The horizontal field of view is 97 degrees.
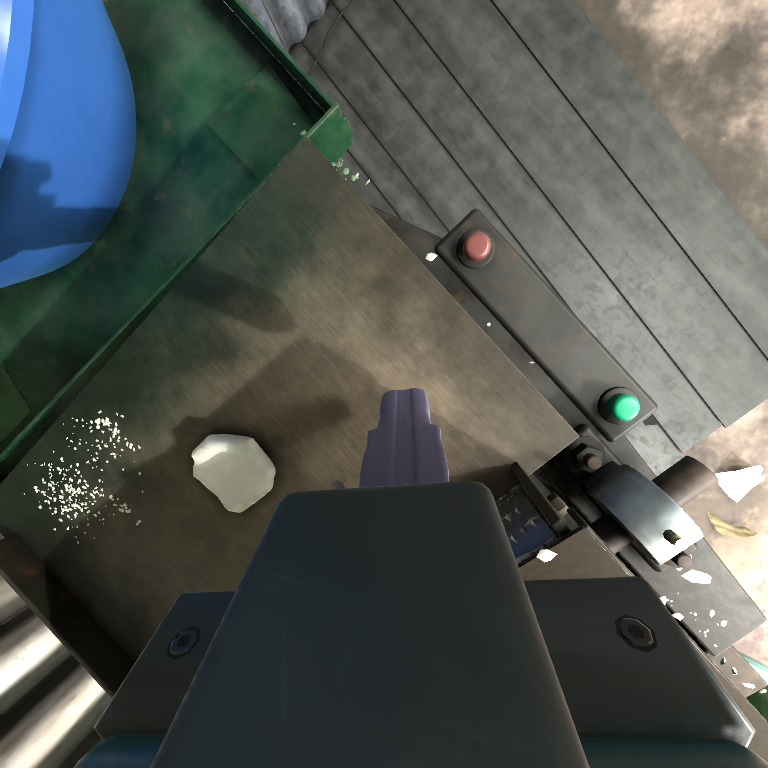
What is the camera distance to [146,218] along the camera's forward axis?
0.27 metres

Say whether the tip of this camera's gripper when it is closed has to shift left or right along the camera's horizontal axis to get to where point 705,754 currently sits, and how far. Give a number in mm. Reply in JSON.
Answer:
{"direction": "right", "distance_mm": 23}

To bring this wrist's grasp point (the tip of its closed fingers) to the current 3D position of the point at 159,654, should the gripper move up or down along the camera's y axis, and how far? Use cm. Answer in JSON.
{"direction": "down", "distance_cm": 3.2}

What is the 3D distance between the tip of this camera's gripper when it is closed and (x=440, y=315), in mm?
68

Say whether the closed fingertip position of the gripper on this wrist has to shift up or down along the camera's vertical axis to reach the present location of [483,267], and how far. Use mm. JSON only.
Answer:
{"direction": "up", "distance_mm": 87}

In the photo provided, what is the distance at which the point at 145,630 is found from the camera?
259 mm

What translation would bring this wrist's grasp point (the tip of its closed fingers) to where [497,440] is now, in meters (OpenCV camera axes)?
(0.059, 0.025, 0.041)

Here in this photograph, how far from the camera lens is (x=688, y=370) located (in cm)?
88.0

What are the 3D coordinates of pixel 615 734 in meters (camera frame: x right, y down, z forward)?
(0.026, 0.040, 0.039)

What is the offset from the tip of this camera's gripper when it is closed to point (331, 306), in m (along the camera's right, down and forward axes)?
(-0.043, -0.059, 0.045)

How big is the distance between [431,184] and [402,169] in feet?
0.29

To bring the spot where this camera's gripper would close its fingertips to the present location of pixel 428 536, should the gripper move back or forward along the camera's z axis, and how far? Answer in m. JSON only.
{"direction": "back", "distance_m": 0.128}

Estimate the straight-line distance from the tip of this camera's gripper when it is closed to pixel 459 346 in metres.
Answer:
0.06

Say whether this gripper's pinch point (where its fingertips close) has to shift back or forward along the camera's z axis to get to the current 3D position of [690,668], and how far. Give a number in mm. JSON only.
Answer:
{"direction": "back", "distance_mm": 125}

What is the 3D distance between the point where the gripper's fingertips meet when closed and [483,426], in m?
0.07

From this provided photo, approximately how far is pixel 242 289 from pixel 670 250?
106.8 centimetres

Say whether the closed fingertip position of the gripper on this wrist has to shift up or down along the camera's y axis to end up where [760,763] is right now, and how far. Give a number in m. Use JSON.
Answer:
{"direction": "down", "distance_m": 0.029}

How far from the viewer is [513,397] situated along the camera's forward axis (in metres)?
0.20

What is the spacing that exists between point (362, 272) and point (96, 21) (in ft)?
0.68

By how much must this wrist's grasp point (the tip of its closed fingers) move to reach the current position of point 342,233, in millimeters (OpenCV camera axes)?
(-36, -102, 39)
